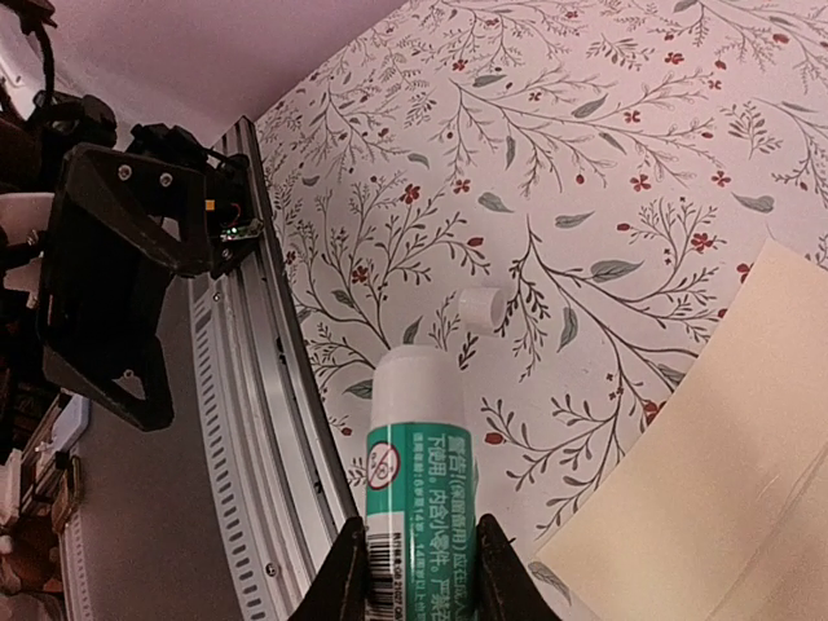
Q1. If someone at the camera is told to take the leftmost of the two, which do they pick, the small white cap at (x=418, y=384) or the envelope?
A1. the small white cap

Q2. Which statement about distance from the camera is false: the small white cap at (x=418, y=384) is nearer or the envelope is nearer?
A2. the envelope is nearer

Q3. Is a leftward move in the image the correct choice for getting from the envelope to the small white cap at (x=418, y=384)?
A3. yes

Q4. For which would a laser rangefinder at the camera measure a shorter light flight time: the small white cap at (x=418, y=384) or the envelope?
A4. the small white cap

